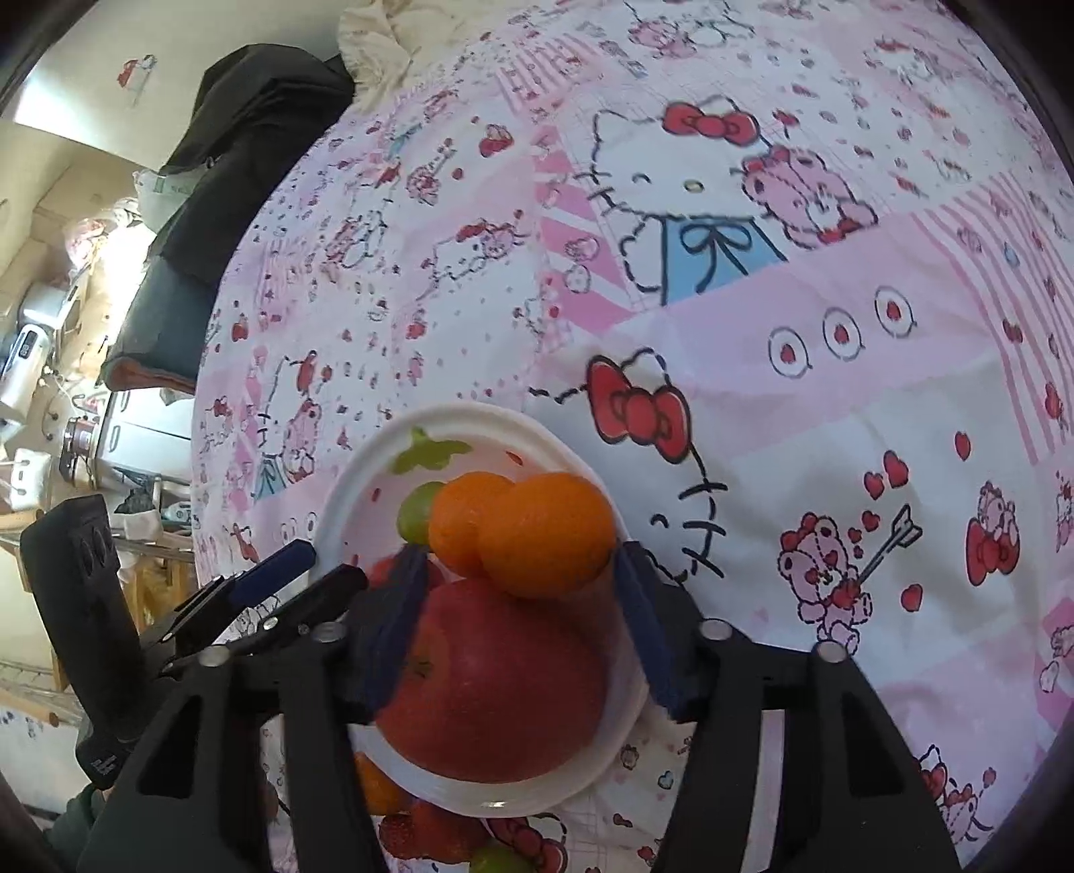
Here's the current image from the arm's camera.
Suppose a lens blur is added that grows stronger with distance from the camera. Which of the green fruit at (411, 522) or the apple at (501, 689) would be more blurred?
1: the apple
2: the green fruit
2: the green fruit
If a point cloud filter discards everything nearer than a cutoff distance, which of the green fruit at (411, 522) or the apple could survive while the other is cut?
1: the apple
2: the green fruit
2: the green fruit
